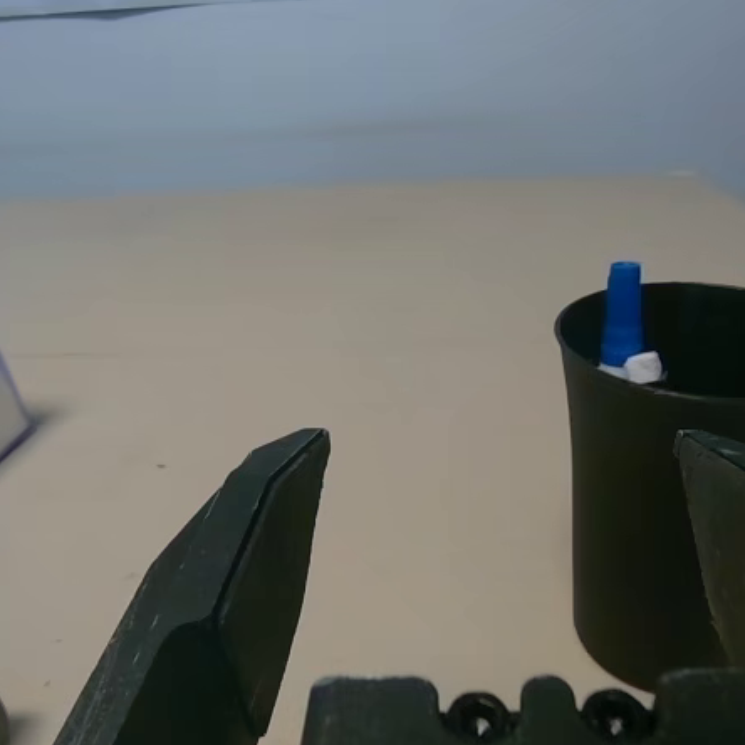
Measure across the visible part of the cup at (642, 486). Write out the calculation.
True size ~ 12.2 cm
Endpoints: (575, 620), (743, 289)
Size in pixels = sqrt((743 - 575)**2 + (620 - 289)**2) = 371 px
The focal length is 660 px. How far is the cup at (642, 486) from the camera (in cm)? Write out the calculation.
Distance = focal length * true size / size in pixels = 660 * 12.2 / 371 = 21.7 cm
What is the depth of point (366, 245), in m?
0.708
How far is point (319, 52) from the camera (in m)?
1.257
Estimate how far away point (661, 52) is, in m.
1.252
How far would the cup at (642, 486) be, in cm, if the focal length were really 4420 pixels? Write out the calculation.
Distance = focal length * true size / size in pixels = 4420 * 12.2 / 371 = 145.3 cm
